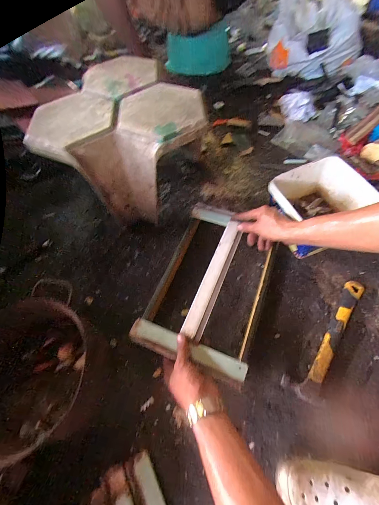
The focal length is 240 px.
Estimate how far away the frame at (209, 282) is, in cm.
53.2
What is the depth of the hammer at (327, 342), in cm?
49.5
